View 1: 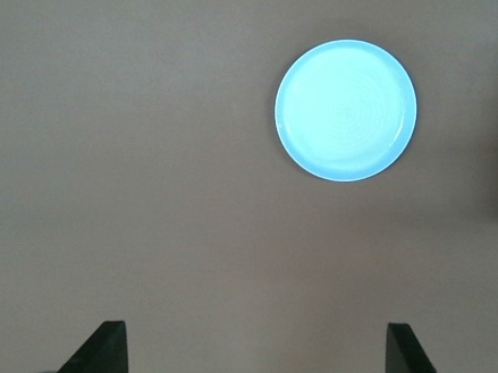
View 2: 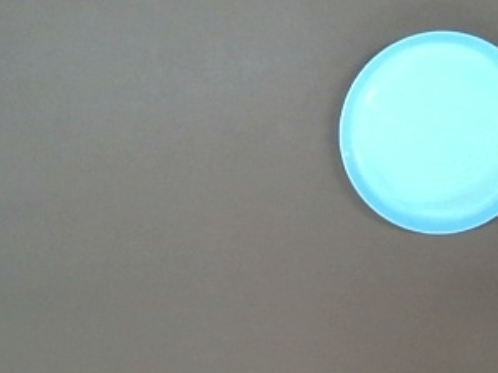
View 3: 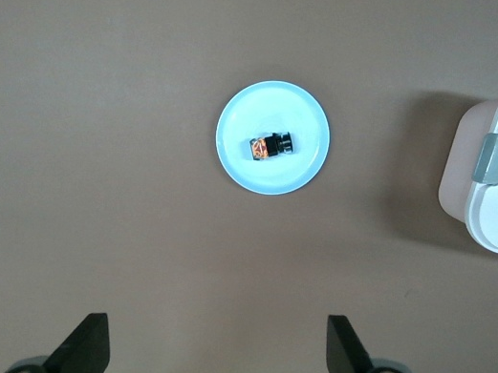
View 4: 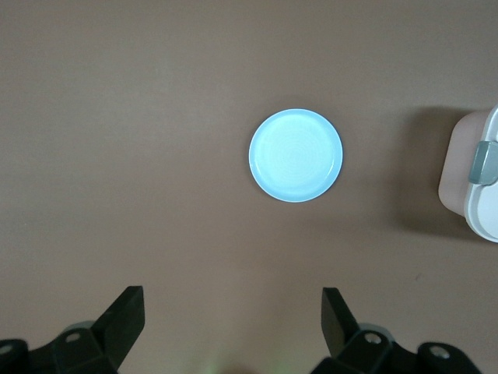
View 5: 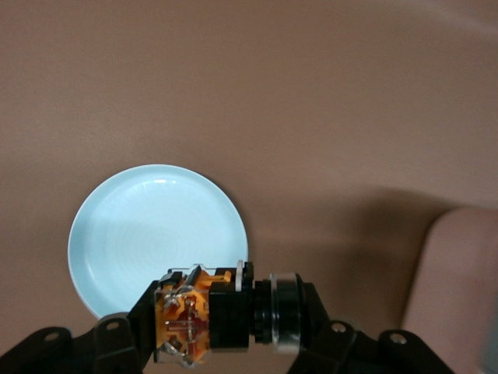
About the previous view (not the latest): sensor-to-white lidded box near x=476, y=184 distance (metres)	0.459
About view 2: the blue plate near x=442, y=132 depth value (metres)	0.589
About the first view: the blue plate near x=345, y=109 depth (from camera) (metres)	0.583
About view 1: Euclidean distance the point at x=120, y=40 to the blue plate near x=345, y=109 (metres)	0.321
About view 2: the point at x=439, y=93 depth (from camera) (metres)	0.586
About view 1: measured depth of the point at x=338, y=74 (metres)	0.574
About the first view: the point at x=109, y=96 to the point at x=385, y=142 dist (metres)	0.389
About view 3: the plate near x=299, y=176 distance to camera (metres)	0.629
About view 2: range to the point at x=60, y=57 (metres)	0.676
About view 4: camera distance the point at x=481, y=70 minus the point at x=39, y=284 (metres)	-0.140
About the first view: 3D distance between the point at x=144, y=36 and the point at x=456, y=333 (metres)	0.618
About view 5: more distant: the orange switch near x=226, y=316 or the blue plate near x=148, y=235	blue plate
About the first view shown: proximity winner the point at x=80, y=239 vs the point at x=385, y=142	point at x=385, y=142
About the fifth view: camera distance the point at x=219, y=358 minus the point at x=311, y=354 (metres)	0.259
